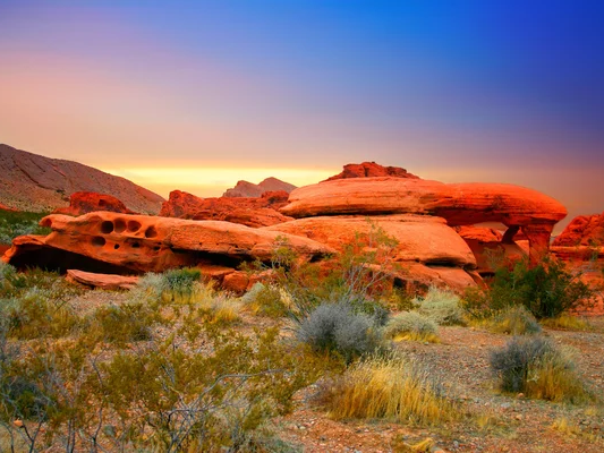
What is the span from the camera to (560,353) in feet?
23.0

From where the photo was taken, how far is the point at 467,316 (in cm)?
1311

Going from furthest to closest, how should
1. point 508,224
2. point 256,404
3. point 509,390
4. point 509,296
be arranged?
1. point 508,224
2. point 509,296
3. point 509,390
4. point 256,404

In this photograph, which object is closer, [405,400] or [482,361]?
[405,400]

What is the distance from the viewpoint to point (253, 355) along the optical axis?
182 inches

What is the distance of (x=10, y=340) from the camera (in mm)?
8073

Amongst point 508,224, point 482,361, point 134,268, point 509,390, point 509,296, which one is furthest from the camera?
point 508,224

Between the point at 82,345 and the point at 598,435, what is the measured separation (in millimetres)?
4964

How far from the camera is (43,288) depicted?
41.4ft

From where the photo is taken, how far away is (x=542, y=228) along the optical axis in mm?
22018

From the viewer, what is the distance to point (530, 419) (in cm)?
559

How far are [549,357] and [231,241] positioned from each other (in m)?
11.2

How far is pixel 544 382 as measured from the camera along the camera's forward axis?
654 cm

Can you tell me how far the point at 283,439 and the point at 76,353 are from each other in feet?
6.33

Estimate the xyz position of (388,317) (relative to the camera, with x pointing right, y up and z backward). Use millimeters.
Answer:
(1761, -1865, -10760)

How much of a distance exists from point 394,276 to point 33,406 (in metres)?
12.8

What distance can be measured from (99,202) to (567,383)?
2071 inches

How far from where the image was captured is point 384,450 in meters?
4.56

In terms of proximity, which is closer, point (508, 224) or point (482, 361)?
point (482, 361)

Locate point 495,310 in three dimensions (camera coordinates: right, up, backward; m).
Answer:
(4.72, -2.06, -12.79)

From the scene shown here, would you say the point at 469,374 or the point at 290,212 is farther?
the point at 290,212

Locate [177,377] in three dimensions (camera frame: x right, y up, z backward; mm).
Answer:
(-934, -1134, -3956)

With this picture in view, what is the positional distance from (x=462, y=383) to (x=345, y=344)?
1633mm
